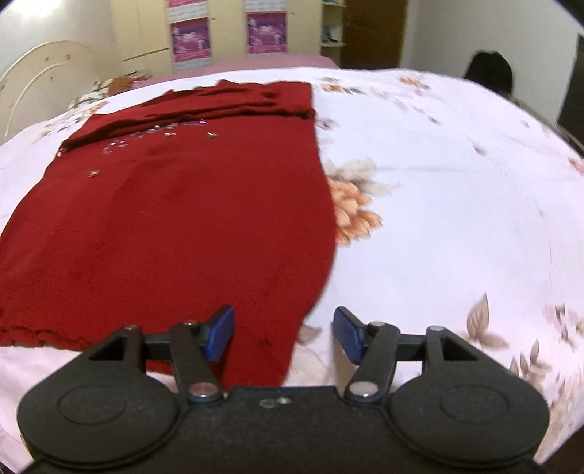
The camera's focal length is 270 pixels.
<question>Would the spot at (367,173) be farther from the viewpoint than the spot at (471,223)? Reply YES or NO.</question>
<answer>YES</answer>
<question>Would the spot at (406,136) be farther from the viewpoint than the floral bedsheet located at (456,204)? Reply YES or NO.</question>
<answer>YES</answer>
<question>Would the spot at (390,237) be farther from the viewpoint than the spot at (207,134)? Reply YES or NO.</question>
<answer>NO</answer>
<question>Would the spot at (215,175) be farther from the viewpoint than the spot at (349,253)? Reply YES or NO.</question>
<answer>YES</answer>
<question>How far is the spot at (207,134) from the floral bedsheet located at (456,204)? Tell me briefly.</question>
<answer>About 29.9cm.</answer>
